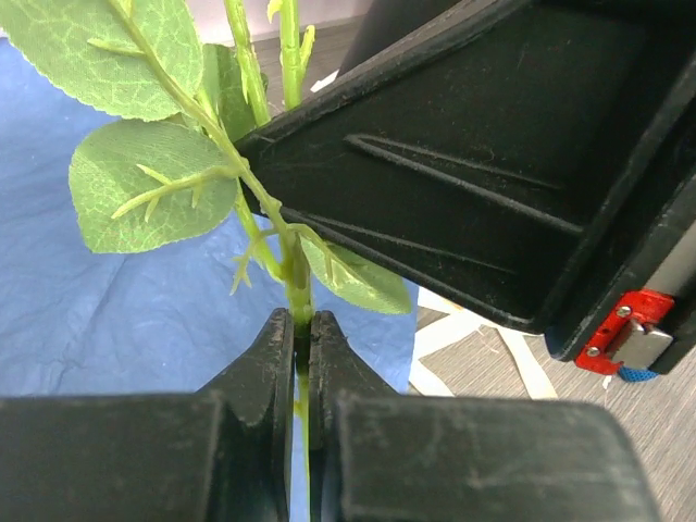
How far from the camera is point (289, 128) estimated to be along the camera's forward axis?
3.85 inches

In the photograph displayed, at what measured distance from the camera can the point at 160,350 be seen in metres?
0.356

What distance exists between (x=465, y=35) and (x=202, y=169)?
0.186 feet

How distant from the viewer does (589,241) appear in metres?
0.088

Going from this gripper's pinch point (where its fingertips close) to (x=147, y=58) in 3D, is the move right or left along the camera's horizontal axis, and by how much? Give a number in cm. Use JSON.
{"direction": "left", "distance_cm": 1.9}

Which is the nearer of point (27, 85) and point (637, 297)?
point (637, 297)

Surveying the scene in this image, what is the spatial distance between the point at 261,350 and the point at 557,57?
0.080m

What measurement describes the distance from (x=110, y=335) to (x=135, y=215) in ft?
0.981

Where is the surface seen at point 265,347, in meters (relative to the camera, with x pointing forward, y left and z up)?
(0.106, 0.019, -0.020)

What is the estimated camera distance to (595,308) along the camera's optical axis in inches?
3.40

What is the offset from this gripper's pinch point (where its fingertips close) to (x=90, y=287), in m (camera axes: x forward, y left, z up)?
(0.213, 0.192, -0.003)

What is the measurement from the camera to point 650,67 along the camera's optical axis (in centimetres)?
7.8

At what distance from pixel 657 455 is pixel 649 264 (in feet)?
1.624

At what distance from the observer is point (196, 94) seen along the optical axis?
9.4 centimetres

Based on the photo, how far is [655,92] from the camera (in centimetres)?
7.6

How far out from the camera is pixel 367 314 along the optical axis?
43.4cm

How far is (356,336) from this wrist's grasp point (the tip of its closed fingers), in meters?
0.275

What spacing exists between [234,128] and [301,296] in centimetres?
4.8

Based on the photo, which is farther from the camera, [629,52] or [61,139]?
[61,139]

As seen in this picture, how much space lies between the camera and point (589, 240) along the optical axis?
0.088 metres

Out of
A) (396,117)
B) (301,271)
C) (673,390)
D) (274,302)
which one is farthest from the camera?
(673,390)

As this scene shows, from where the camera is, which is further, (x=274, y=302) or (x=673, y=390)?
(x=673, y=390)

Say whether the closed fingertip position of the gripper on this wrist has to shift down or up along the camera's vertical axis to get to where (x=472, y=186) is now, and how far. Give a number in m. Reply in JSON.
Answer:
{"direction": "up", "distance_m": 0.033}

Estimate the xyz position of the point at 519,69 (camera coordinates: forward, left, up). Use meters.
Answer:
(0.085, -0.030, 0.033)

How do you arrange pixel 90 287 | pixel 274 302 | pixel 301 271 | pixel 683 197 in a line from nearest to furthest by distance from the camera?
pixel 683 197 → pixel 301 271 → pixel 90 287 → pixel 274 302

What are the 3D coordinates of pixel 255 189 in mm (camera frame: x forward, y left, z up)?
(106, 21, 16)

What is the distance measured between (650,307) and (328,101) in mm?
69
